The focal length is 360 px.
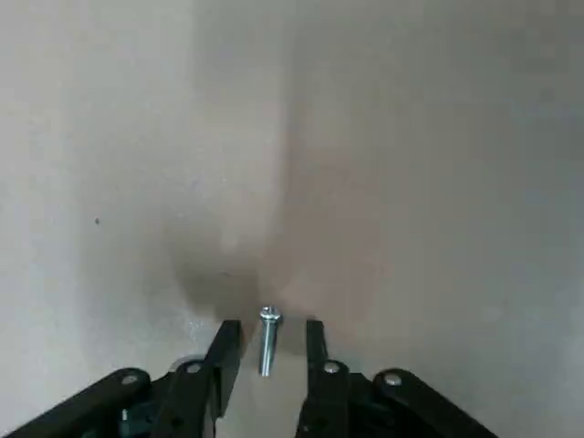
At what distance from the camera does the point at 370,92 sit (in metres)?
0.137

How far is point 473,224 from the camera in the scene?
0.490 feet

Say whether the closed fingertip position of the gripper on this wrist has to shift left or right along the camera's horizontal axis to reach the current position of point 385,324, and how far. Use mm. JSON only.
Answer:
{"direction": "right", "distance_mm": 50}

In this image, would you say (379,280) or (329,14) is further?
(379,280)

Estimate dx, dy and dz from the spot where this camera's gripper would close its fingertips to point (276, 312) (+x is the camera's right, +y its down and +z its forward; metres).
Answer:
(0.001, -0.012, -0.002)

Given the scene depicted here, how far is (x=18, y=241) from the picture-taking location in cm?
14.6

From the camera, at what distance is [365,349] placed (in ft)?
0.529

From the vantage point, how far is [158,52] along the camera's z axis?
13.2 centimetres

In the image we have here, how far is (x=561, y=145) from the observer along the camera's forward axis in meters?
0.143

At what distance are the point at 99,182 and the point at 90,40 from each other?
5.2 cm

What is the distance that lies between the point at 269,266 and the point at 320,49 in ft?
0.290

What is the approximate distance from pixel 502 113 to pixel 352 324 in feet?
0.351

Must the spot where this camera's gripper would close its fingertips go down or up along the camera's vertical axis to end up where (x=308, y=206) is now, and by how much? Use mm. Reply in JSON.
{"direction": "up", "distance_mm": 58}

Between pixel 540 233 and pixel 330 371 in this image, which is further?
pixel 540 233

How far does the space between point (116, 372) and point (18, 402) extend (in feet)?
0.339

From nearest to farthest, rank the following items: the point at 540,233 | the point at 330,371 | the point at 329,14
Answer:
the point at 330,371 → the point at 329,14 → the point at 540,233

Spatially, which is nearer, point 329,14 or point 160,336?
point 329,14

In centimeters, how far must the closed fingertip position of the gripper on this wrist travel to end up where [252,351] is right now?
1.3

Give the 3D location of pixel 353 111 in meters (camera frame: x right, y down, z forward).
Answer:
(0.023, -0.044, 0.138)

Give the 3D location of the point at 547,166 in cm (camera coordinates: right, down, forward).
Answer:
(10.5, -2.4, 14.5)

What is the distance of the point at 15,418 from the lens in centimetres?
16.4

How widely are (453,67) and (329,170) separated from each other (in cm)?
6.2

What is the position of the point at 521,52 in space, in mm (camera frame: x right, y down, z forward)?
(88, -66, 135)

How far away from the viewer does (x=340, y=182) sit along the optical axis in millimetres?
144

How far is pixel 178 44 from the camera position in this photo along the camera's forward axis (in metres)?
0.131

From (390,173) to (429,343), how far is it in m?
0.081

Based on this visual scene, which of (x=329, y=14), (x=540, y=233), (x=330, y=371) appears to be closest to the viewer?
(x=330, y=371)
